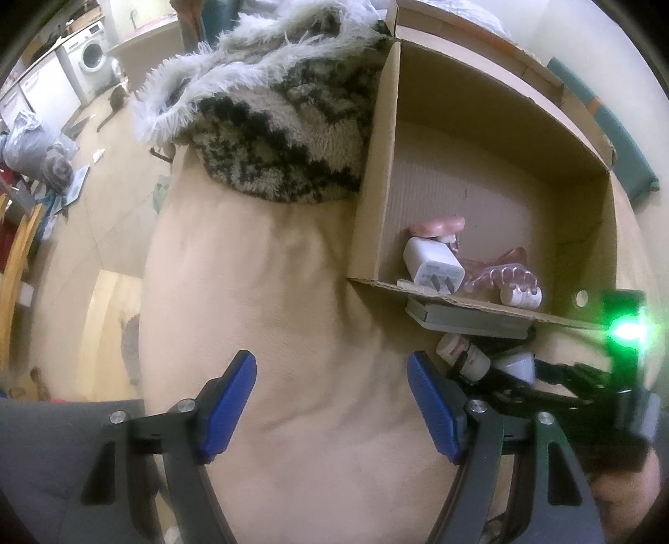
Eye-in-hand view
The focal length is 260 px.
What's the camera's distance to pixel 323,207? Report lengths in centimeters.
Seen from the camera, pixel 323,207 lies at a depth of 23.5 cm.
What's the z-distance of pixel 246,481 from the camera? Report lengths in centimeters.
From the viewpoint of this photo, pixel 246,481 is 15.2 cm away.
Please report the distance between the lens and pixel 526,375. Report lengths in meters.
Measured from the camera, pixel 526,375 is 0.185 m away.
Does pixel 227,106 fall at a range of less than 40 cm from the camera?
yes
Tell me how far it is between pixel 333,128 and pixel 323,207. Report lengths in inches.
The segment joining pixel 333,128 and pixel 323,207 has a length of 3.0 in.
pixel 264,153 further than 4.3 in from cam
yes
